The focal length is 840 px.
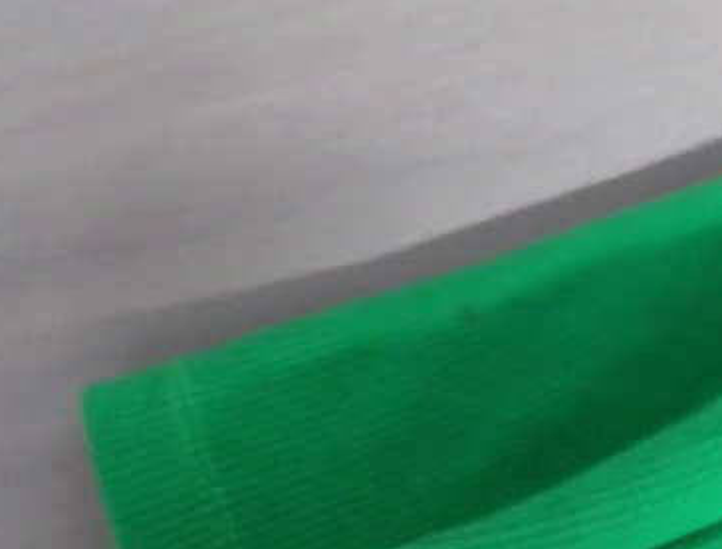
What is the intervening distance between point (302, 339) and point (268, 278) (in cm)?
1.2

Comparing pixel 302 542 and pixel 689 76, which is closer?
pixel 302 542

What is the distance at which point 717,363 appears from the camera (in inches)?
5.31

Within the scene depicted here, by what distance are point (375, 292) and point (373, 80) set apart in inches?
1.44

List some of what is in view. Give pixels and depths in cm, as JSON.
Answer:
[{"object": "green T-shirt", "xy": [647, 512], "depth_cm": 11.8}]

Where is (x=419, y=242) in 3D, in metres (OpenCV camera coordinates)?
(0.010, -0.005, 0.138)

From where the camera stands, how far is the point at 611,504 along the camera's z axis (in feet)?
0.385

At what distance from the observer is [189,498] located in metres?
0.125

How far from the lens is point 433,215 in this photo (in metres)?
0.139

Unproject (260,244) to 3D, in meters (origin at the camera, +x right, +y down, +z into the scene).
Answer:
(-0.016, -0.005, 0.135)

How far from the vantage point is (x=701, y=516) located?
12.1cm

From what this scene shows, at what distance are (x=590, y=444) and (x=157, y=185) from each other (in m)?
0.083

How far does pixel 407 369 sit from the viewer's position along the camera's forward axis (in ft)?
0.428

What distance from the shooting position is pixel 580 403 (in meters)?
0.132

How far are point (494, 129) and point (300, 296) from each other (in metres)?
0.044

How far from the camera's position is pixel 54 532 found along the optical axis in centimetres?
12.6
